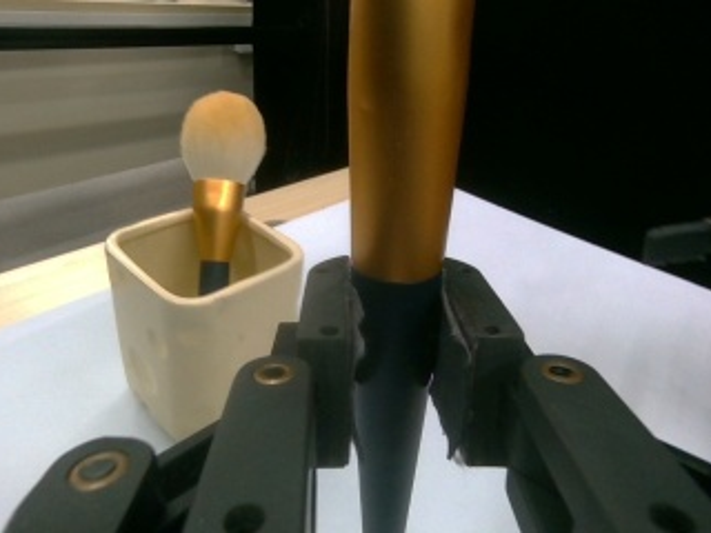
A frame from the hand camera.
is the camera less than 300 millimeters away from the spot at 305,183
no
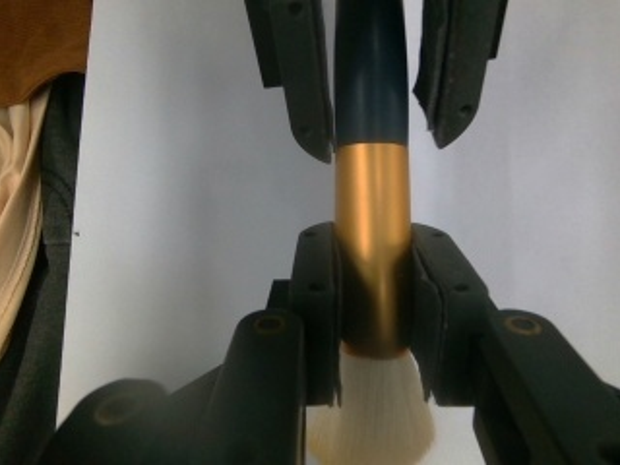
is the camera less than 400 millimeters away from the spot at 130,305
yes
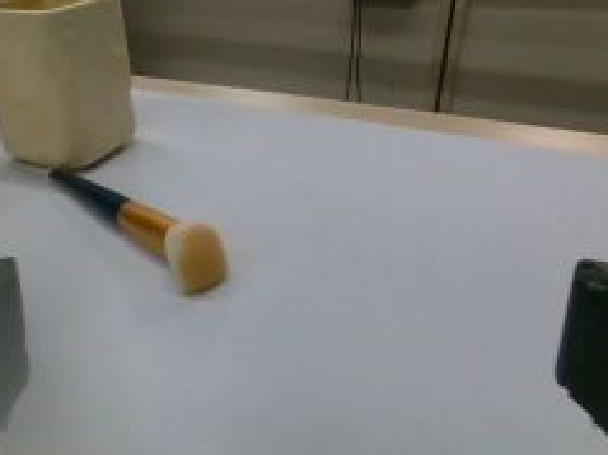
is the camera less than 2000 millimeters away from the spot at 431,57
yes
